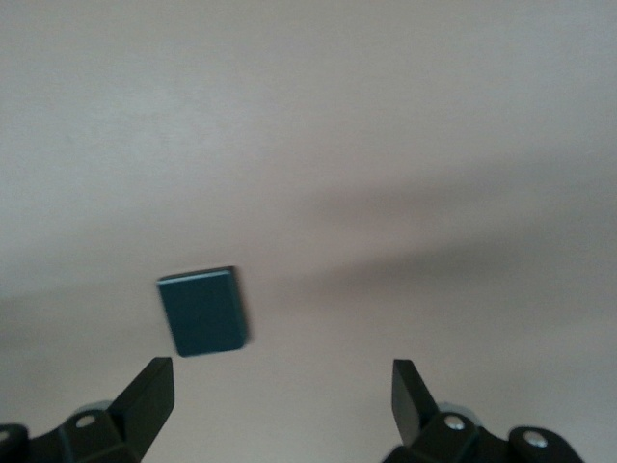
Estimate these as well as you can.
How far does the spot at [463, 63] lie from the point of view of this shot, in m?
I'd estimate 0.325m.
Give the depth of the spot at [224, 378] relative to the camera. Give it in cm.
39.7cm or so.
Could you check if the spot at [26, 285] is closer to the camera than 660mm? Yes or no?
yes
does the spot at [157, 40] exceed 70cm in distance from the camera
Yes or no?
no
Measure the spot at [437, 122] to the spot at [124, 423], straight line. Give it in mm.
About 323mm.
